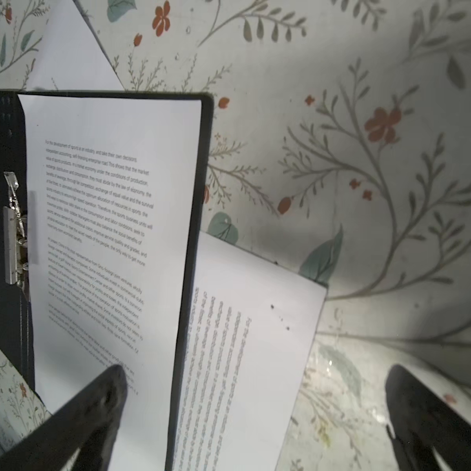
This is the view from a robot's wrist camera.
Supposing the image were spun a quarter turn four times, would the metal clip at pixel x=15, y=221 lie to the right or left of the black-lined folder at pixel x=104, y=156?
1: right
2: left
2
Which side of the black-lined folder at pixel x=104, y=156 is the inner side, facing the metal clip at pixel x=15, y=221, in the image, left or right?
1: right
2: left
2
